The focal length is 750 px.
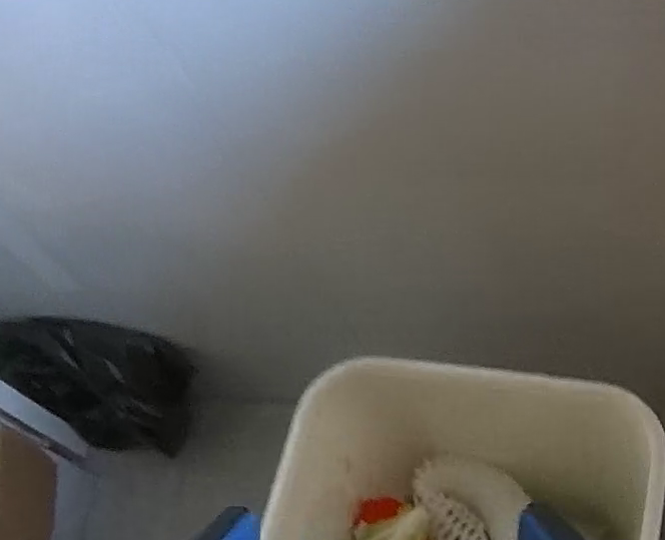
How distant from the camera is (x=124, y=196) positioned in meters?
0.594

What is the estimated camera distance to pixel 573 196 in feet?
1.579

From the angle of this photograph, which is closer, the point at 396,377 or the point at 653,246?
the point at 396,377

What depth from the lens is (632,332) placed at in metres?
0.605

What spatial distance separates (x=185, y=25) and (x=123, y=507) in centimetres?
68.4

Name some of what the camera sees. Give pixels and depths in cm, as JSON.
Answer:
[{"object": "black plastic bag", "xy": [92, 375], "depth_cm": 82.1}, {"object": "white square bin", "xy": [309, 432], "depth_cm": 41.1}]

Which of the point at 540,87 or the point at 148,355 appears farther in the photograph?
the point at 148,355

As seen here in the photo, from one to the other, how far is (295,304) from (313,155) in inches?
8.40

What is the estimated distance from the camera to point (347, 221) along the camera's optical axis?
0.563 meters

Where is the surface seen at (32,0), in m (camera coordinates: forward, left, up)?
(0.421, 0.188, 0.170)

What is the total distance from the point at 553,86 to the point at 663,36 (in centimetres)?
7.3

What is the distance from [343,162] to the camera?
1.662ft

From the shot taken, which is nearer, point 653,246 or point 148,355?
point 653,246

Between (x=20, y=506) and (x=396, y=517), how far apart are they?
1.835 ft

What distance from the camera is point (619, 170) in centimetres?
45.0

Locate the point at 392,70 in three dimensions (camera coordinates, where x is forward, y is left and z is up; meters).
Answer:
(0.425, -0.033, 0.116)

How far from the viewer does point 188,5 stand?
16.22 inches

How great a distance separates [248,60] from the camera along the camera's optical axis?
44.1cm
